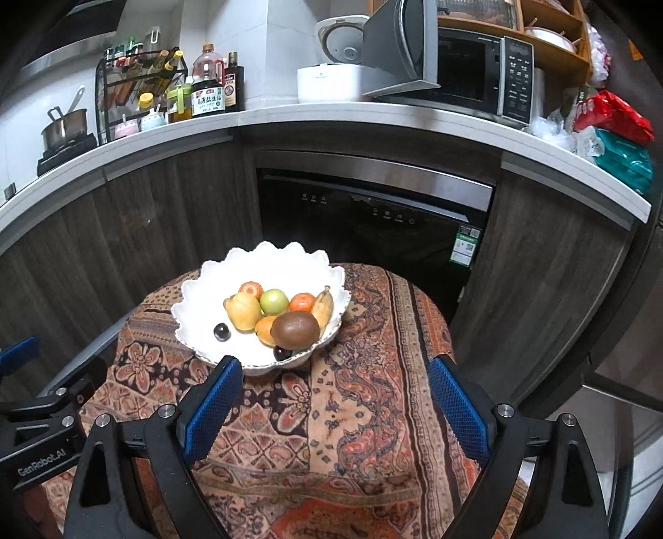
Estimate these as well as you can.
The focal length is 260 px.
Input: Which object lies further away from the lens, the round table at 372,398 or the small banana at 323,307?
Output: The small banana.
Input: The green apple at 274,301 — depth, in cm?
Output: 39.5 centimetres.
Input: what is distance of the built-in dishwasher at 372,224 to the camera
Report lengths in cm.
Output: 55.6 centimetres.
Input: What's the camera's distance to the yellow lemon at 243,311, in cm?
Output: 36.3 centimetres.
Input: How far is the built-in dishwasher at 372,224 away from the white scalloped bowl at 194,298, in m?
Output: 0.398 metres.
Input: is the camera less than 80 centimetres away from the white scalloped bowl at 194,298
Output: Yep.
